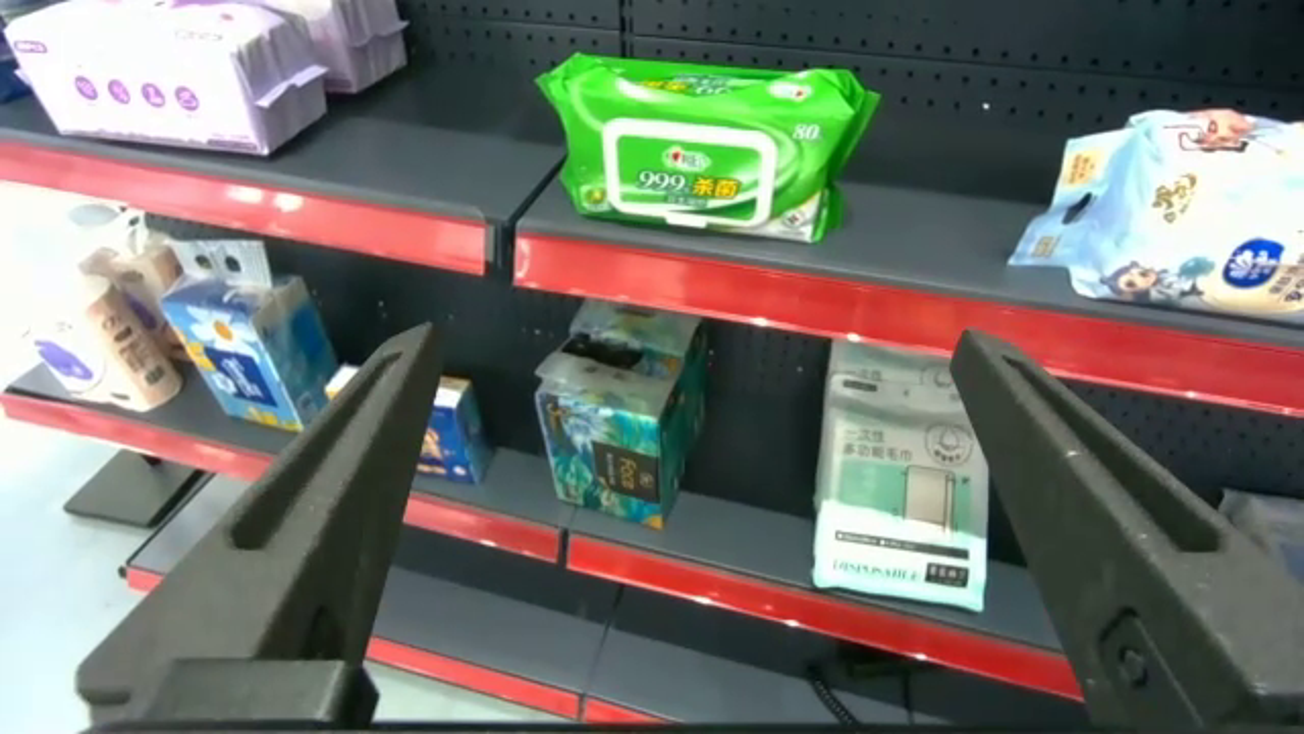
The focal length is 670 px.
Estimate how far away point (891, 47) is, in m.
0.603
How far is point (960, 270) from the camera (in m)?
0.451
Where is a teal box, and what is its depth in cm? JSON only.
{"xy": [251, 329], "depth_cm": 71.8}
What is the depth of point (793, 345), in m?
0.805
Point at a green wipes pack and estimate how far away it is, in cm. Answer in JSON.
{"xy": [714, 145], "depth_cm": 42.7}
